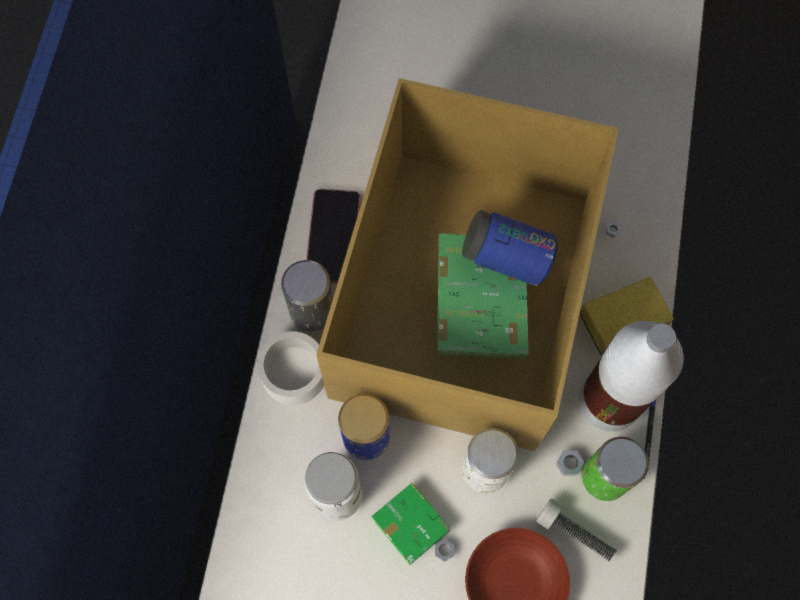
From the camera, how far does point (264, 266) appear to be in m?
2.373

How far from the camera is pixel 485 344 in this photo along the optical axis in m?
1.391

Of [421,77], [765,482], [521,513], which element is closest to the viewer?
[521,513]

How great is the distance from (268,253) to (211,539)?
0.649 meters

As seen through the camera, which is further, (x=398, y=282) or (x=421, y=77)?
(x=421, y=77)

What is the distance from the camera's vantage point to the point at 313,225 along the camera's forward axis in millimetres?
1554

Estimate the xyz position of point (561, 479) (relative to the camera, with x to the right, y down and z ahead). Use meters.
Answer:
(0.223, 0.248, 1.438)

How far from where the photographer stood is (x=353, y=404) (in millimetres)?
1347

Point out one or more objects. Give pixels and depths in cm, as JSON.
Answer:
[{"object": "box", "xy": [411, 523], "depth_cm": 139.0}, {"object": "jar", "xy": [333, 486], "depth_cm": 128.1}]

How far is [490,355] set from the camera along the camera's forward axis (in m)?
1.398

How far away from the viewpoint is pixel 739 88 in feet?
8.291

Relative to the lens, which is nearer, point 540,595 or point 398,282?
point 540,595

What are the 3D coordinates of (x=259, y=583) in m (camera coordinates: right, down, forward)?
(-0.188, 0.379, 1.391)

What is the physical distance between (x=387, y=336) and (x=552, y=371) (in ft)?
0.814

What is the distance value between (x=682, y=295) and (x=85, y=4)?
1585 mm

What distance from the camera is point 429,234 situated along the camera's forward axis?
1.555 metres

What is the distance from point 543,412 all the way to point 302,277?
0.381 m

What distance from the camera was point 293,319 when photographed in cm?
148.5
